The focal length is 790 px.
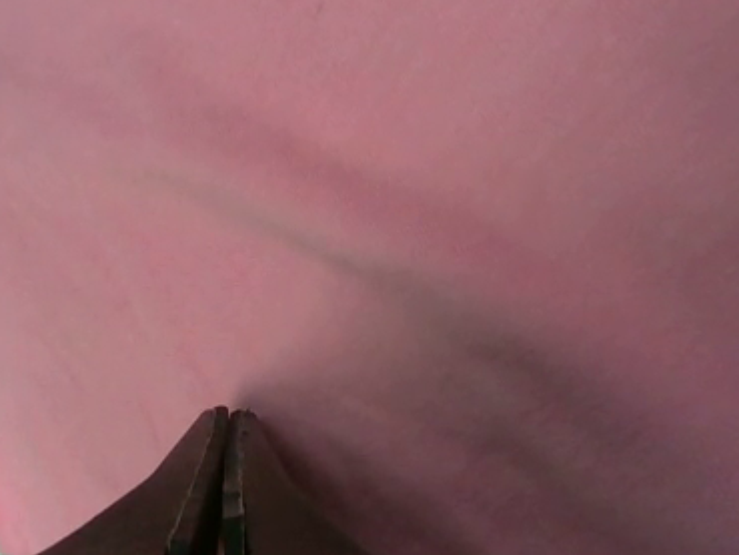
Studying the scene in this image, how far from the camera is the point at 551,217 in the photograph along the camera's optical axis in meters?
0.100

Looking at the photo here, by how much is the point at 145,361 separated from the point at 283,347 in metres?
0.045

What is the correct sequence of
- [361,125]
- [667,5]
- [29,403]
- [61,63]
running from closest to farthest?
[667,5], [361,125], [61,63], [29,403]

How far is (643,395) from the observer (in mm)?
93

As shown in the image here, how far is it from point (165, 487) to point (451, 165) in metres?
0.057

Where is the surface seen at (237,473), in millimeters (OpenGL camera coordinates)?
(-18, -27, -106)

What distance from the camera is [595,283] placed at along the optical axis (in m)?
0.097

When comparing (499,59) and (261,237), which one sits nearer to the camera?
(499,59)

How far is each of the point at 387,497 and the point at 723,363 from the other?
2.04 inches

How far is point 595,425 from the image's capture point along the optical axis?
0.318ft

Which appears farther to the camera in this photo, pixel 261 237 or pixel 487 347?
pixel 261 237

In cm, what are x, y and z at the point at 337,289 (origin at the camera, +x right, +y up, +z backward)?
(-0.5, -0.2, -12.4)

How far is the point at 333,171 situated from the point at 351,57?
0.67 inches

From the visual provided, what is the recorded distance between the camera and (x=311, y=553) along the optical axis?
78 millimetres

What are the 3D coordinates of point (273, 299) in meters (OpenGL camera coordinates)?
(-0.017, -0.004, -0.134)

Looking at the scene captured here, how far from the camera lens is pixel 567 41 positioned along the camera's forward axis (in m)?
0.098

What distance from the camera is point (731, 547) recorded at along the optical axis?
0.287 feet

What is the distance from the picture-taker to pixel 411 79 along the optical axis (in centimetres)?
11.3

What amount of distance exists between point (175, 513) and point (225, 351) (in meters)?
0.058

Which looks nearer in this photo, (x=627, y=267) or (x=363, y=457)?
(x=627, y=267)

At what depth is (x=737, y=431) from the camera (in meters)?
0.088

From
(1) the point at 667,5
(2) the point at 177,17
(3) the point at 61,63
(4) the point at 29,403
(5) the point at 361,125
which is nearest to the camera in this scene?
(1) the point at 667,5

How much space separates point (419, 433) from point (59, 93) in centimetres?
12.4
